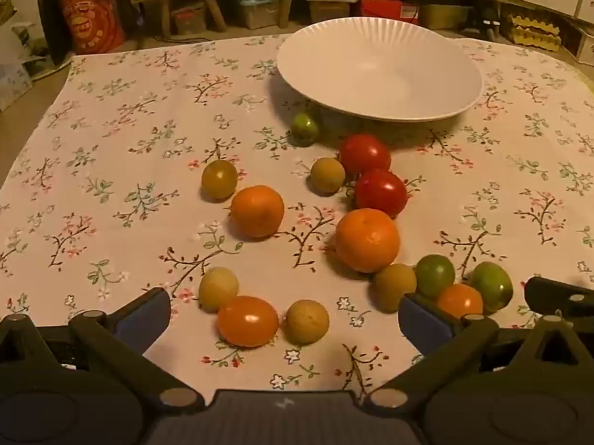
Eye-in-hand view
Of the orange fruit seen at (368, 242) and the white ribbed plate seen at (381, 69), the shallower in depth is the orange fruit.
The real-world width of the orange fruit seen at (368, 242) is close to 0.04 m.
The real-world width of the orange-yellow tomato seen at (248, 321) is close to 0.04 m.
